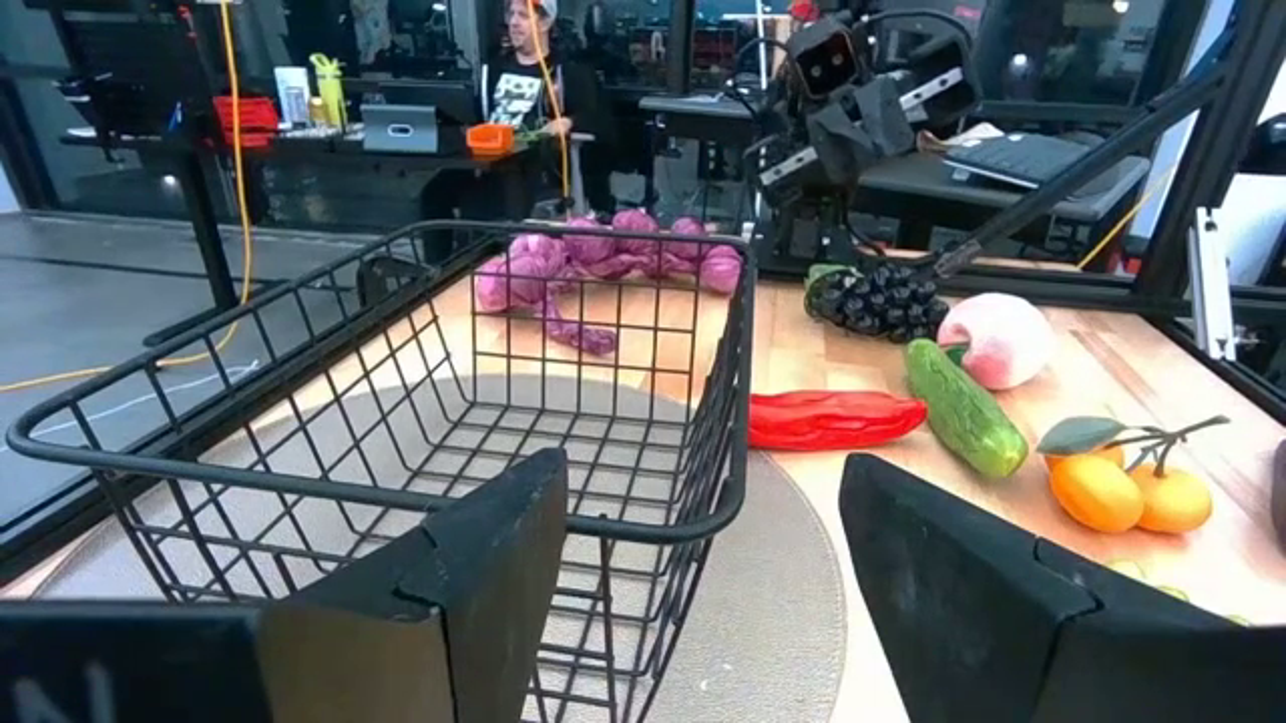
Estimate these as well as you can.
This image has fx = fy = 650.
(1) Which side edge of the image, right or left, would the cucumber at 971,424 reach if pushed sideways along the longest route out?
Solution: Left.
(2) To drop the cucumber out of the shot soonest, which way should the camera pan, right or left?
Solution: Left.
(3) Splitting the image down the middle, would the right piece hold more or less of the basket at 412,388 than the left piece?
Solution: Less.
